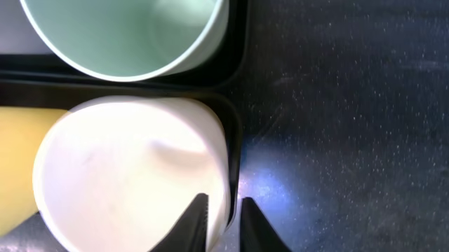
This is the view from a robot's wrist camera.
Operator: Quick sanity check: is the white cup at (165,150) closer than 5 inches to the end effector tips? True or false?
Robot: true
